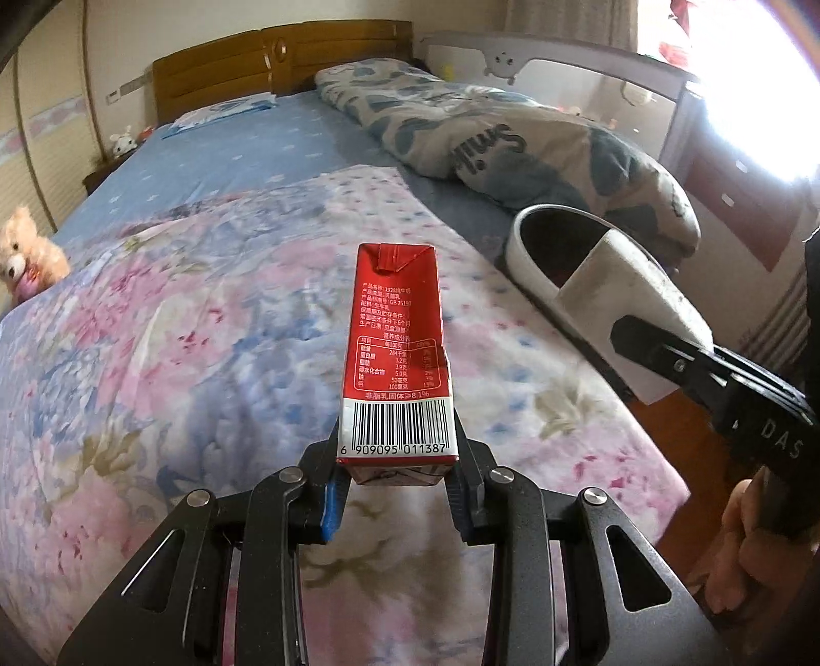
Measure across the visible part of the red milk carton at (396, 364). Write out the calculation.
Physical size ≈ 3.1 cm
Opposite edges: (345, 362), (449, 367)
Size in pixels = √((449 - 345)² + (367 - 362)²) = 104 px
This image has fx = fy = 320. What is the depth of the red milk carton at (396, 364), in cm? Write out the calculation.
Depth = focal length · physical size / size in pixels = 320 · 3.1 / 104 = 9.5 cm
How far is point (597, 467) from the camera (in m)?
0.15
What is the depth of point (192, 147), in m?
0.87
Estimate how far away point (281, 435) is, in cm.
16.1
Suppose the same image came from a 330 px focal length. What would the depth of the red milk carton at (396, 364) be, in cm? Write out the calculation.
Depth = focal length · physical size / size in pixels = 330 · 3.1 / 104 = 9.8 cm
